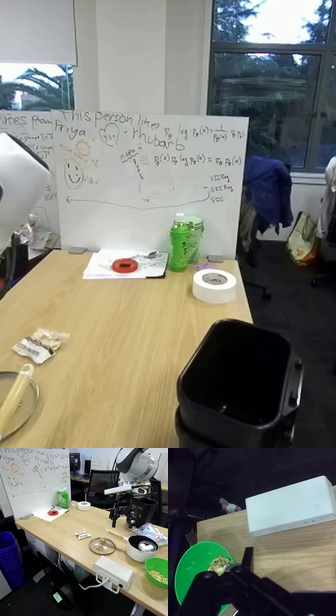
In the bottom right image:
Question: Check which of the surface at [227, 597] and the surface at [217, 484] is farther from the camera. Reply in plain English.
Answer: That would be the surface at [217, 484].

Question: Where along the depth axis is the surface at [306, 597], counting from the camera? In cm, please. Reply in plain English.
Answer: 8.5 cm, roughly.

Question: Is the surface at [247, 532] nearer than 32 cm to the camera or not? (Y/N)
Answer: N

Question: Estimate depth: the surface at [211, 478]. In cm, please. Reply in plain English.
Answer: Close to 158.1 cm.

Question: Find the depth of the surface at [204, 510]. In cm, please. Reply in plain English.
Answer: Somewhere near 142.5 cm.

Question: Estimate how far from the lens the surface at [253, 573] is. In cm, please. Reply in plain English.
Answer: Roughly 11.3 cm from the viewpoint.

